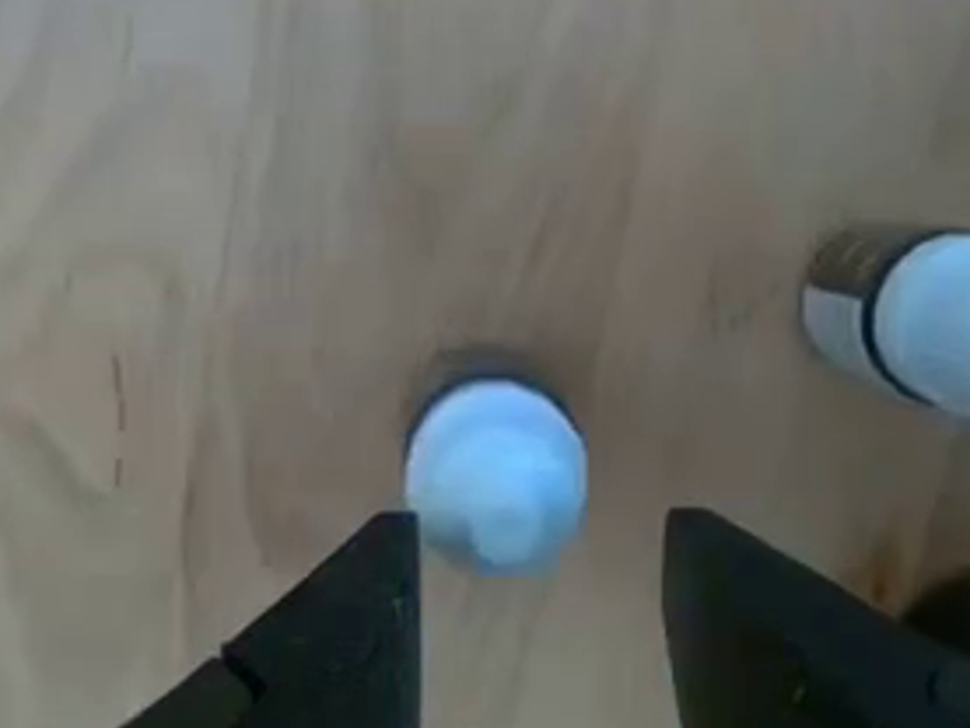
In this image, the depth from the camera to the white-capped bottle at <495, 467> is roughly 10.8 cm.
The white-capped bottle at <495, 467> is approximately 1.9 cm in width.
